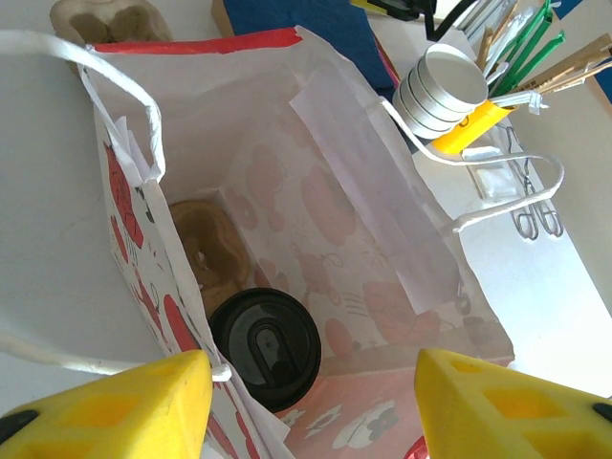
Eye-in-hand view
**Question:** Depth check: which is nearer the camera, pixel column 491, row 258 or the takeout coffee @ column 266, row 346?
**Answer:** the takeout coffee @ column 266, row 346

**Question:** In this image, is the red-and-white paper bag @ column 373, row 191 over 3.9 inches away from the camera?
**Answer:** yes

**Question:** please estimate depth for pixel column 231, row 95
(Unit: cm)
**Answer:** approximately 23.6 centimeters

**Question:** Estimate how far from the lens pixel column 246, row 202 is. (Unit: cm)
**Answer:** approximately 34.8 centimeters

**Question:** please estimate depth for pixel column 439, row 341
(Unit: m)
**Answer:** approximately 0.213 meters

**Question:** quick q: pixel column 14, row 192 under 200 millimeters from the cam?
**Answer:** no

